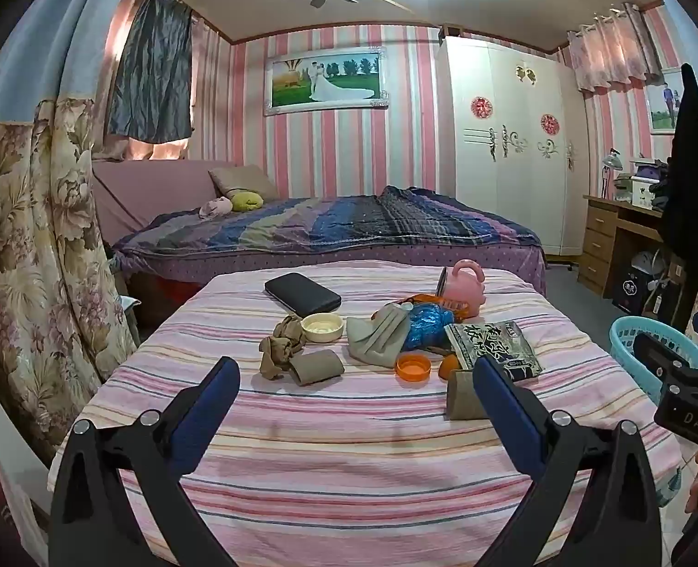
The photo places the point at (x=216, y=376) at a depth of 0.09 metres.
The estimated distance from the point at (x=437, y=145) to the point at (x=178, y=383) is 3.07 metres.
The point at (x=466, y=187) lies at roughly 2.21 metres from the camera.
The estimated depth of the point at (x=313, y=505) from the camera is 0.16 metres.
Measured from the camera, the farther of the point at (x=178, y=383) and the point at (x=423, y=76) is the point at (x=423, y=76).
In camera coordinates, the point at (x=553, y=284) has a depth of 1.84 metres.
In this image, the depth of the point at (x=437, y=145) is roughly 2.66 metres.
